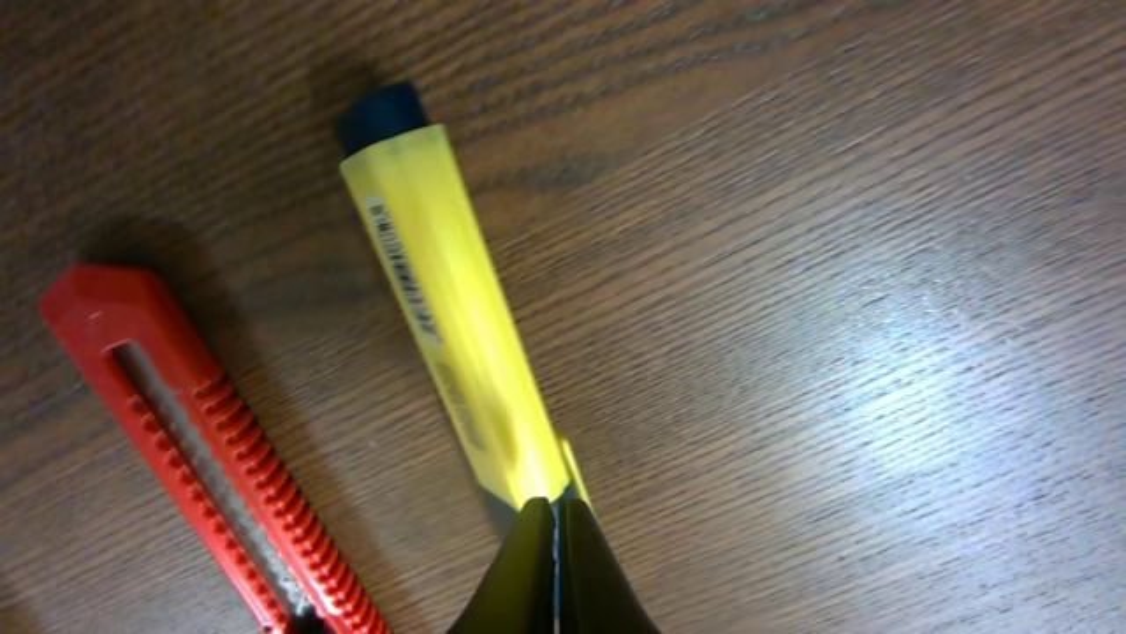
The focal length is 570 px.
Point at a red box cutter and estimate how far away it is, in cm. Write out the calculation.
Pixel: (118, 323)
Endpoints: (170, 491), (261, 428)
Apparent span = √((261 − 170)² + (491 − 428)²) = 111 px
True span ≈ 2.4 cm
Distance = focal length × true span / apparent span = 570 × 2.4 / 111 = 12.3 cm
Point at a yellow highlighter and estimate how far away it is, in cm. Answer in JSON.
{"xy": [400, 166], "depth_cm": 9.6}
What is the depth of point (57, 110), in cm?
11.4
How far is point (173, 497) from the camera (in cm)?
12.9
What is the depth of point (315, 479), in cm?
13.9
